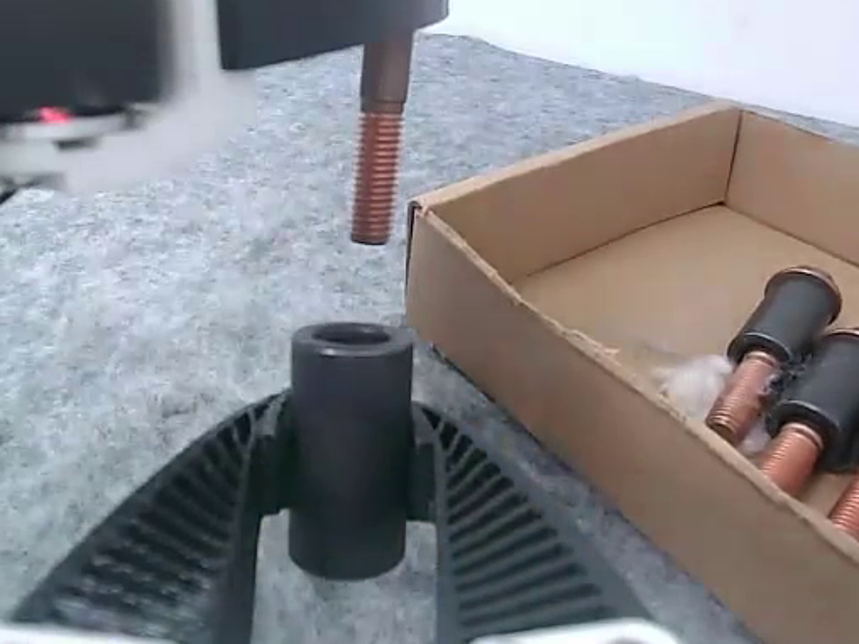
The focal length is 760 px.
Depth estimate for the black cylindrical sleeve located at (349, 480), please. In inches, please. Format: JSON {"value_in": 4.5}
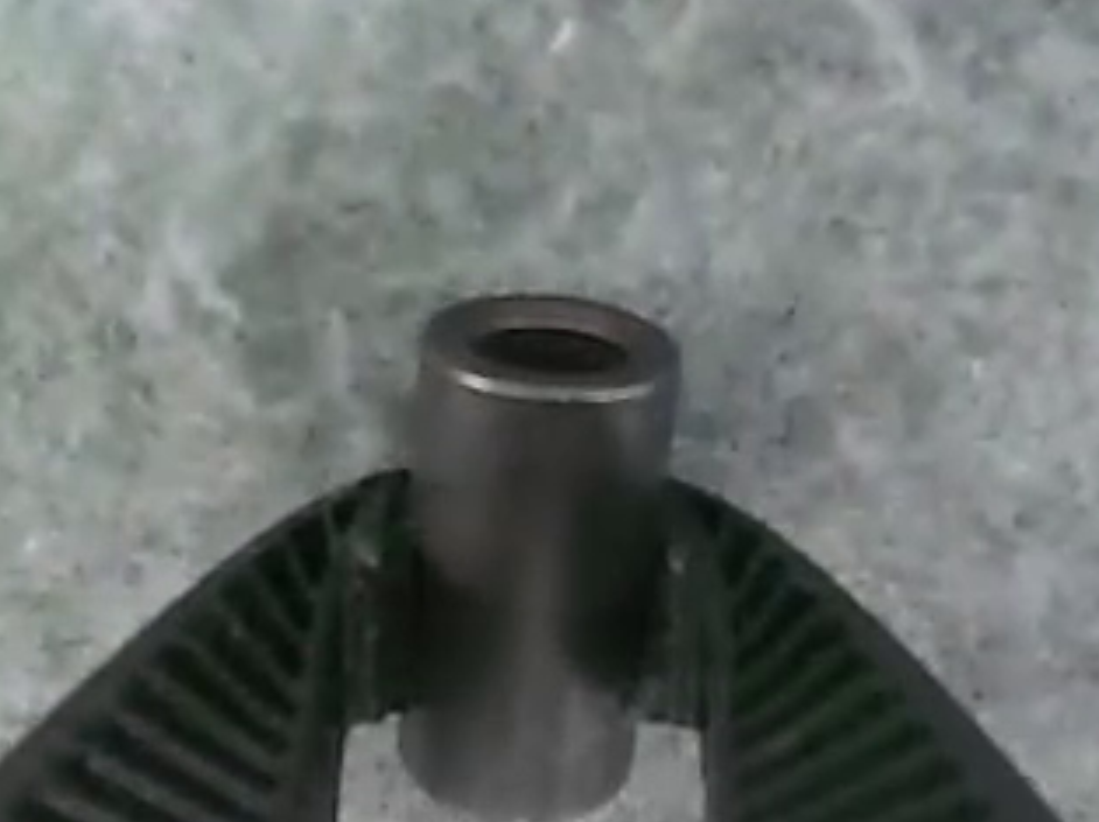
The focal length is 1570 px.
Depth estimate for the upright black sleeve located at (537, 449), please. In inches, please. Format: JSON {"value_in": 4.2}
